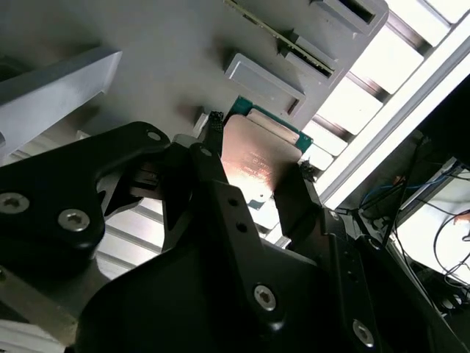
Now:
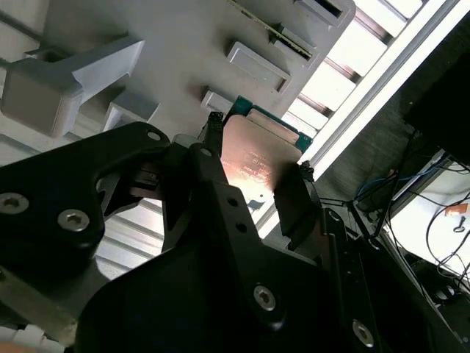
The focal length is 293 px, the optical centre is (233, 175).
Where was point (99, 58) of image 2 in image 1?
[46, 83]
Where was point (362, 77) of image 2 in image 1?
[391, 95]
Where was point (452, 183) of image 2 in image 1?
[462, 191]
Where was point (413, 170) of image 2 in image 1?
[422, 178]
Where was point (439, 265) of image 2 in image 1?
[447, 274]
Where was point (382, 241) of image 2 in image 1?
[389, 252]
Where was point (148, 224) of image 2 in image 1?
[135, 260]
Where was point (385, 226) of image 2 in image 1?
[391, 235]
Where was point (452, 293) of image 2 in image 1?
[459, 302]
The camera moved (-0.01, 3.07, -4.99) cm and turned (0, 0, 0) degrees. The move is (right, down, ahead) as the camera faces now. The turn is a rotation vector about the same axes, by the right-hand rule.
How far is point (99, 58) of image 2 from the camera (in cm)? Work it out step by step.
Same point in image 1: (46, 83)
Lens distortion: small
Without the rotation = (46, 83) rotated by (0, 0, 0) degrees = (46, 83)
Parallax in x = 46 − 99 = -53 px
Pixels from centre = 46 − 233 = -187 px
Depth = (focal length × move right − pixels from centre × move ahead) ÷ parallax = (293 × (-0.01) − (-187) × (-4.99)) ÷ (-53) = (-2.93 − 933.13) ÷ (-53) = -936.06 ÷ (-53) = 17.7 cm
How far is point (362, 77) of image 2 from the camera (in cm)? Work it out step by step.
Same point in image 1: (391, 95)
Lens distortion: small
Without the rotation = (391, 95) rotated by (0, 0, 0) degrees = (391, 95)
Parallax in x = 391 − 362 = 29 px
Pixels from centre = 391 − 233 = 158 px
Depth = (focal length × move right − pixels from centre × move ahead) ÷ parallax = (293 × (-0.01) − 158 × (-4.99)) ÷ 29 = (-2.93 − (-788.42)) ÷ 29 = 785.49 ÷ 29 = 27.1 cm
